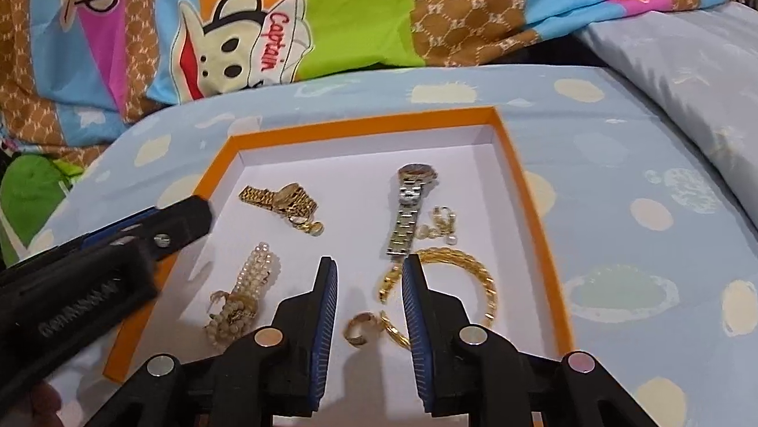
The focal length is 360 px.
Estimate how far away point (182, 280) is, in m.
0.199
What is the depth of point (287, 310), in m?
0.090
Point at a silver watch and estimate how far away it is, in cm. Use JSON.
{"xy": [409, 211], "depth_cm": 21.0}
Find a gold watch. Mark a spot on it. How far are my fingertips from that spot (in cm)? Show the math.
Where the fingertips would meet: at (372, 279), depth ≈ 12.9 cm
Gold watch: at (283, 198), depth ≈ 23.7 cm
Forward = object depth - fingertip depth = 23.7 - 12.9 = 10.8 cm
Right of the fingertips ≈ -5.9 cm
Down from the fingertips ≈ -2.5 cm
Straight-line distance = sqrt(forward^2 + right^2 + down^2) = sqrt(10.8^2 + (-5.9)^2 + (-2.5)^2) = 12.6 cm
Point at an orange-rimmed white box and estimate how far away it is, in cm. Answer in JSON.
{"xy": [530, 215], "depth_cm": 16.6}
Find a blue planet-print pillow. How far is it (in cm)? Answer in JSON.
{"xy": [657, 255], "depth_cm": 15.2}
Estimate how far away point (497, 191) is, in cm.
21.6
